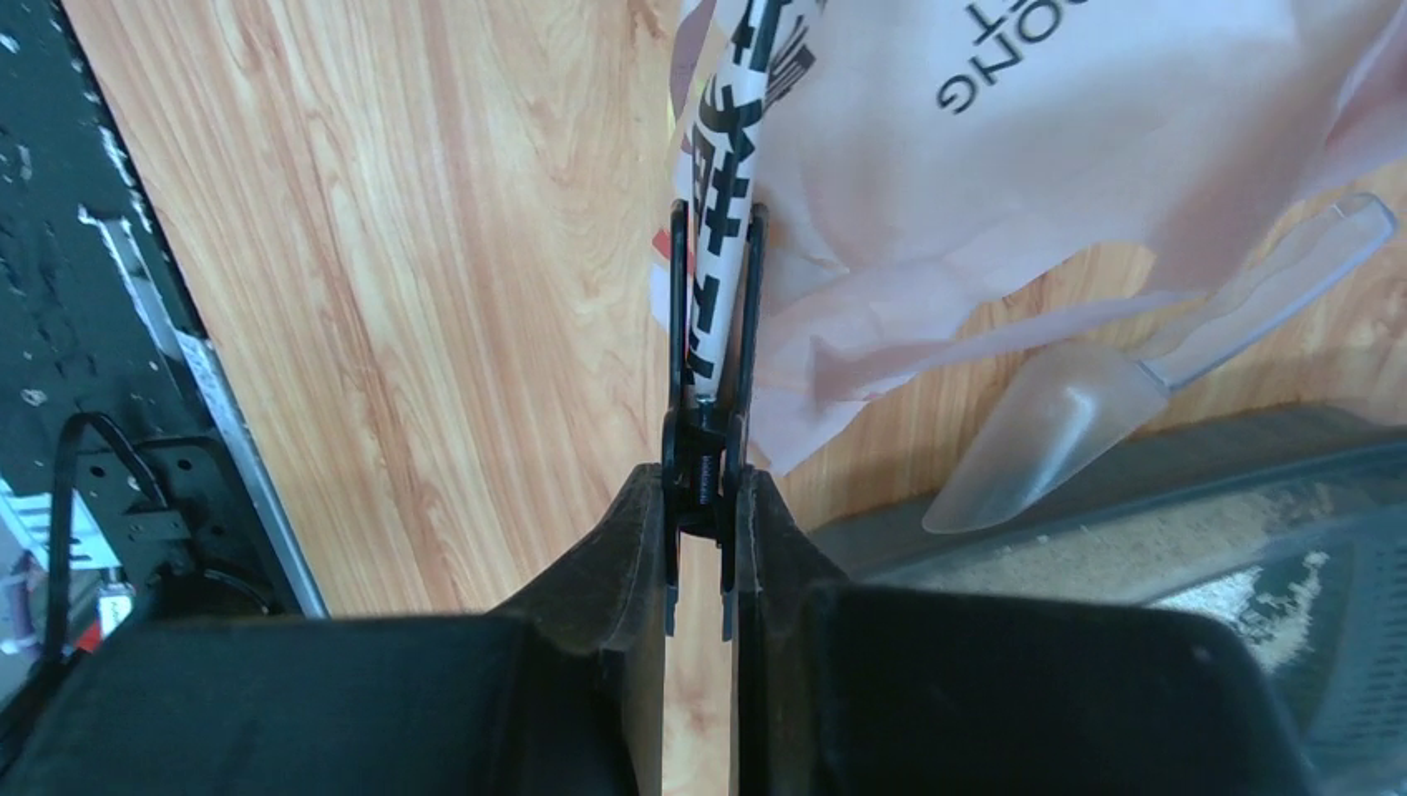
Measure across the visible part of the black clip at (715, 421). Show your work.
Physical span ≈ 1.5 cm
Edges: (665, 419), (746, 423)
Span in the image = sqrt((746 - 665)^2 + (423 - 419)^2) = 81 px
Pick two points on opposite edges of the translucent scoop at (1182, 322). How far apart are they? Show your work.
Physical span ≈ 22.0 cm
Edges: (936, 499), (1361, 194)
Span in the image = sqrt((1361 - 936)^2 + (499 - 194)^2) = 523 px
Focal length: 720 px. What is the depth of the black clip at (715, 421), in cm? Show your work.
Distance from the camera = focal length * physical span / span in the image = 720 * 1.5 / 81 = 13.3 cm
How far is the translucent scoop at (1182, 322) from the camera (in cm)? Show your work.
Distance from the camera = focal length * physical span / span in the image = 720 * 22.0 / 523 = 30.3 cm
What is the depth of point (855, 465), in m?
0.367
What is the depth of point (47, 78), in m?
0.259
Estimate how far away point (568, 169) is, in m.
0.288
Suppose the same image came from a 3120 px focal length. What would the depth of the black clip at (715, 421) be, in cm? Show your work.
Distance from the camera = focal length * physical span / span in the image = 3120 * 1.5 / 81 = 57.8 cm
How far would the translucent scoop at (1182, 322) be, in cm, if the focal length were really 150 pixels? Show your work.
Distance from the camera = focal length * physical span / span in the image = 150 * 22.0 / 523 = 6.3 cm
